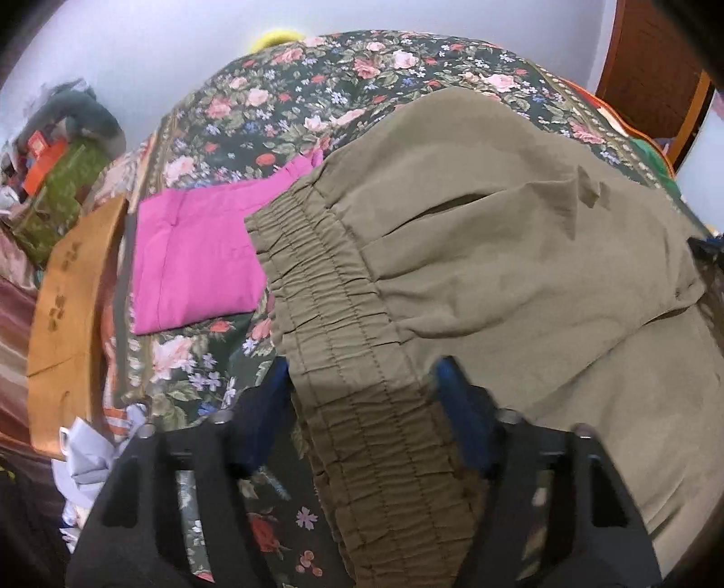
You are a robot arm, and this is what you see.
What is the distance between the camera and the floral bedspread at column 290, row 95?
about 35.8 cm

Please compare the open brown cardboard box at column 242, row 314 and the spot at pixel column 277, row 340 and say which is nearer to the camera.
I can't answer that: there isn't an open brown cardboard box in the photo.

